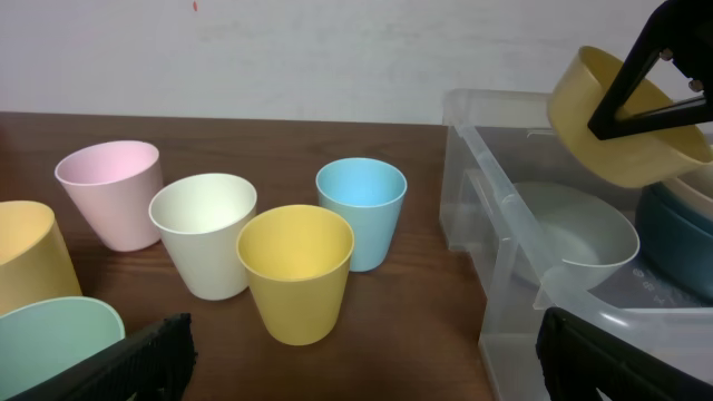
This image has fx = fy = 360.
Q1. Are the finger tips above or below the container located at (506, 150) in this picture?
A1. In the picture, the finger tips are below the container located at (506, 150).

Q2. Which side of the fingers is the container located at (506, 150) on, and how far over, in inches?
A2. About 6.0 inches to the right.

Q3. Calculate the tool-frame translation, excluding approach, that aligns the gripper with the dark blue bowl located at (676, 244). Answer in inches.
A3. You'd move 10.7 inches to the right and 3.7 inches down.

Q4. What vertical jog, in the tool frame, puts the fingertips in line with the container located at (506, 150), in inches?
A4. The up/down offset of the container located at (506, 150) from the tool axis, in the gripper's own frame, is 1.8 inches down.

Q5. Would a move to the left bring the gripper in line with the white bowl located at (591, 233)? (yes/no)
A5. no

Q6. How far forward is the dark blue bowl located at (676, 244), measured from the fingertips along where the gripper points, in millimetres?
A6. Around 188 millimetres to go.

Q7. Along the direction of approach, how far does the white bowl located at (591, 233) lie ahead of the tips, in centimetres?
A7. Something like 23.7 centimetres.

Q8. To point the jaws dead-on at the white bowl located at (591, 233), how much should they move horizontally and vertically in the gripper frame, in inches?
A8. Aligning the claw with the white bowl located at (591, 233) in the tool frame takes 9.1 inches to the right and 4.5 inches down.

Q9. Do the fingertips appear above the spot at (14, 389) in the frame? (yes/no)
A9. Yes.

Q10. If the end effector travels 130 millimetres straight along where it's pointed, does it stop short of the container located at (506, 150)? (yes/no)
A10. yes

